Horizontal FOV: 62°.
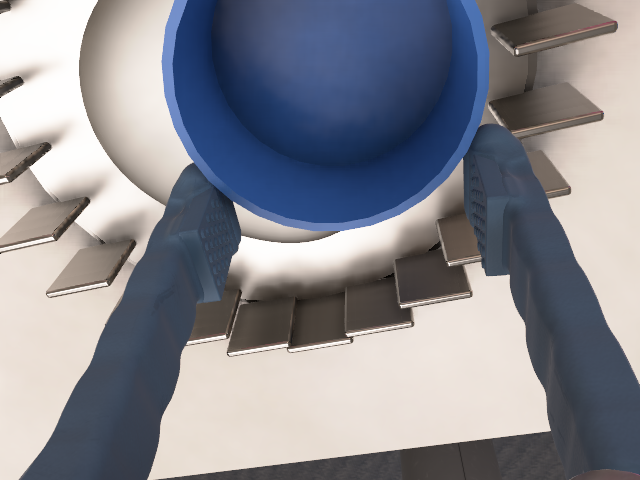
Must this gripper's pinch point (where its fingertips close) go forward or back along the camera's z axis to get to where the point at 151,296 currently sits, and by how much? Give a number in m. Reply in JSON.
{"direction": "back", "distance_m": 0.050}

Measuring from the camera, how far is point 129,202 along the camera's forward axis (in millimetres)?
307

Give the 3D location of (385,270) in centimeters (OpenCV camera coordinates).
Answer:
(4.0, 1.9, 32.3)

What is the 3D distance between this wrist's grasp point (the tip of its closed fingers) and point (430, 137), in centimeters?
3.5

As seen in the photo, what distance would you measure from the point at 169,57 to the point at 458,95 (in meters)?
0.087

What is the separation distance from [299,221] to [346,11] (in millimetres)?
73

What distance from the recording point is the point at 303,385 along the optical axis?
0.393 meters

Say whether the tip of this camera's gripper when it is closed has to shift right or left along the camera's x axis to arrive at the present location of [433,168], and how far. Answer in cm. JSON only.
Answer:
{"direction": "right", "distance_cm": 2.6}

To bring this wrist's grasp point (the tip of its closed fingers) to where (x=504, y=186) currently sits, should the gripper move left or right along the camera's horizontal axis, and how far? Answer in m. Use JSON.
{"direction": "right", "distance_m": 0.039}

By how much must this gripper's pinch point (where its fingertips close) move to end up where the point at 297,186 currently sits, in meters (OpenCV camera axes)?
(-0.016, -0.003, 0.013)

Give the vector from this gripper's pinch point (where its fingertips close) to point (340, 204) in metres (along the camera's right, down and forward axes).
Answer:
(-0.002, 0.004, 0.003)

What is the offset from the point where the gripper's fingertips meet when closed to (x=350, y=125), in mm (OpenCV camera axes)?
(3, -26, 22)

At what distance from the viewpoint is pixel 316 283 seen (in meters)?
0.331

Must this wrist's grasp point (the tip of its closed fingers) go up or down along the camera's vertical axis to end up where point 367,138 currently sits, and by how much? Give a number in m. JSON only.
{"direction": "up", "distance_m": 0.022}

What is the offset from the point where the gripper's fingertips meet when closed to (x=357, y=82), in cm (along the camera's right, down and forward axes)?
(0.5, -4.0, 1.4)

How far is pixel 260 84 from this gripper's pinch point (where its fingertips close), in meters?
0.053

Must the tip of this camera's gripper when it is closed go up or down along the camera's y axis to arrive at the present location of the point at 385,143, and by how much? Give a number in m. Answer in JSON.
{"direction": "up", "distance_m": 0.020}

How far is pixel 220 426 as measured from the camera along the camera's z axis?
0.423 metres

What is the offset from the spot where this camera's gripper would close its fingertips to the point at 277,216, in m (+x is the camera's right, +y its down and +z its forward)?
(-0.022, 0.009, -0.007)

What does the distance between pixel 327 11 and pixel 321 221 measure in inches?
2.80
